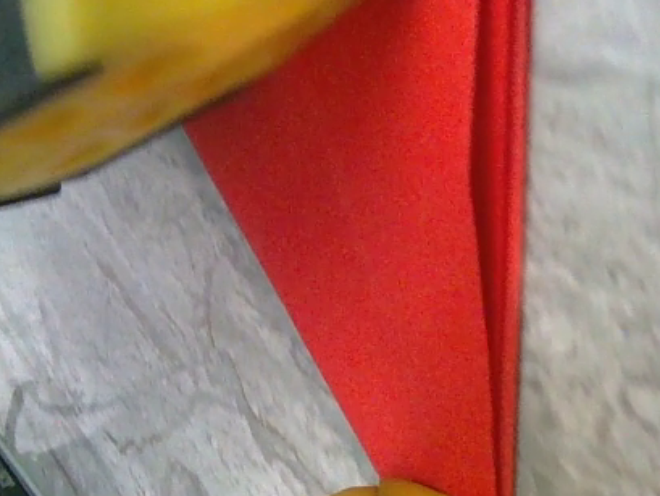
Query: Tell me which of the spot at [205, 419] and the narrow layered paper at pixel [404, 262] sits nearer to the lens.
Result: Looks like the narrow layered paper at pixel [404, 262].
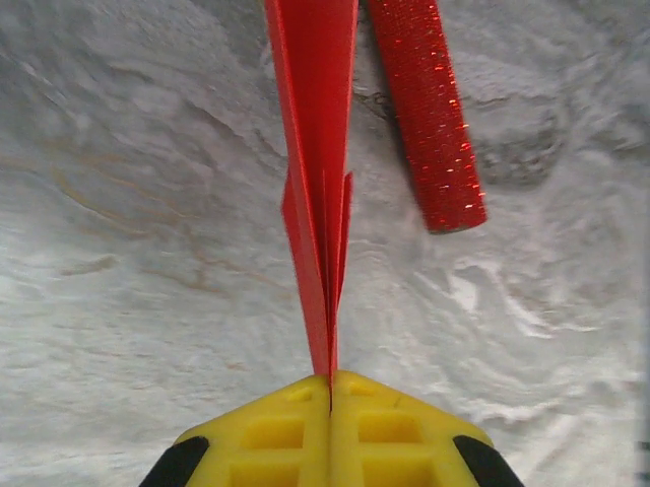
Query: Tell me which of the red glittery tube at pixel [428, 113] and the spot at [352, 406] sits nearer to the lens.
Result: Looks like the spot at [352, 406].
